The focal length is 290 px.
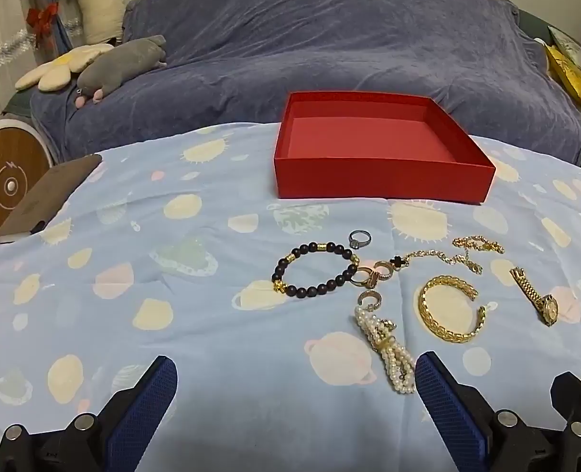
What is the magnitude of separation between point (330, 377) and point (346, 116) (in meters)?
0.428

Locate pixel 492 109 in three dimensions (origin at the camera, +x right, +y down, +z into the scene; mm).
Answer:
(651, -443, 743)

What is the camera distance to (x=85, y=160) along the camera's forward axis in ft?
1.468

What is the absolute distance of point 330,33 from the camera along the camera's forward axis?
0.992 metres

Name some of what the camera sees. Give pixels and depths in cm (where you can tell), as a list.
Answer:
- silver ring [360,238]
- pale blue planet-print cloth [201,299]: 22.4 cm
- pearl bracelet [385,349]
- empty red box [385,175]: 28.6 cm
- blue-covered sofa [320,51]: 95.7 cm
- gold watch [535,295]: 20.0 cm

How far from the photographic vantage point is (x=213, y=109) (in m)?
0.850

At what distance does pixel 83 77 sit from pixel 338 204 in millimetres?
1216

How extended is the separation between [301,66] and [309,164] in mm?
703

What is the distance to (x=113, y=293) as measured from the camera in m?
0.236

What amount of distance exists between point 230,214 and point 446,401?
0.267 meters

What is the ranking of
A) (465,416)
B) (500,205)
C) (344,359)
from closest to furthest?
(465,416) → (344,359) → (500,205)

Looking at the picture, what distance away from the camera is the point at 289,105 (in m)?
0.432

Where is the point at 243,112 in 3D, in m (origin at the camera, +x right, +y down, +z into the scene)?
(-0.144, -0.382, 0.850)

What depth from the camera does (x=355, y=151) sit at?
1.270ft

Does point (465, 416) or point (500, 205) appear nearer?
point (465, 416)

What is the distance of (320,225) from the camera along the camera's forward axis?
27.9cm

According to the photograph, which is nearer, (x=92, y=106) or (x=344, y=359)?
(x=344, y=359)

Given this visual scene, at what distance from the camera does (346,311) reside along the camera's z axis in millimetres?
210
